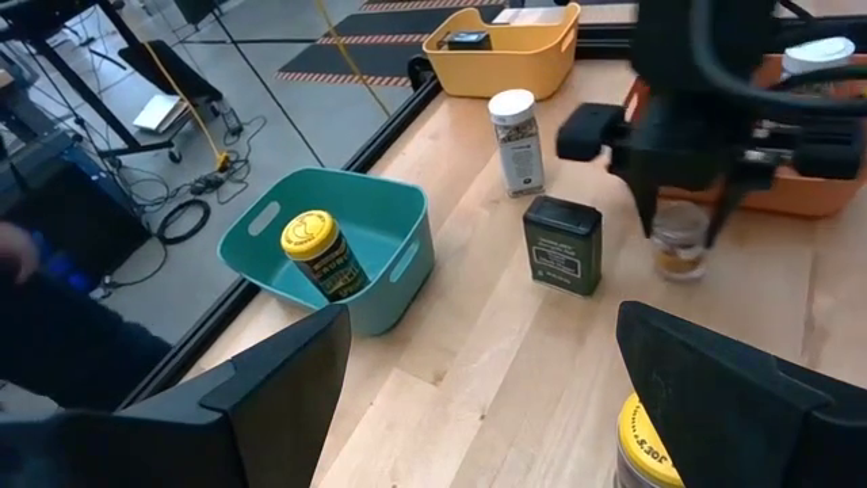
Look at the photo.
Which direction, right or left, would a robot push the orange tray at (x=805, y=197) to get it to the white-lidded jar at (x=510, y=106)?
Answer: left
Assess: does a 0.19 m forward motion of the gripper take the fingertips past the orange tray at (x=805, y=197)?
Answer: no
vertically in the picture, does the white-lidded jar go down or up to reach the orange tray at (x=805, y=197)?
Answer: down
